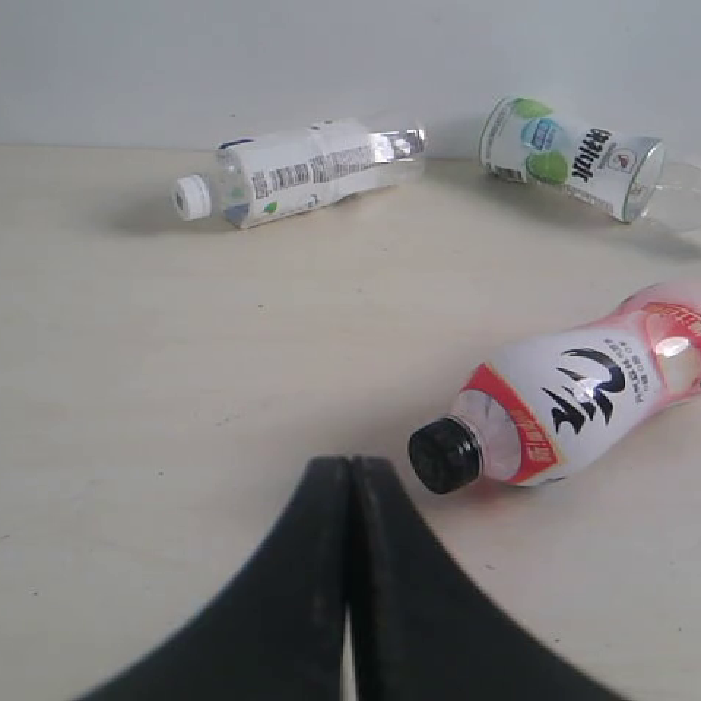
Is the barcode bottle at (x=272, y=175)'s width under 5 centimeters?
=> no
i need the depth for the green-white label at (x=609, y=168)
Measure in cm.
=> 57.2 centimeters
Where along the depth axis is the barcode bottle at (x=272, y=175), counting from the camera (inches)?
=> 20.5 inches
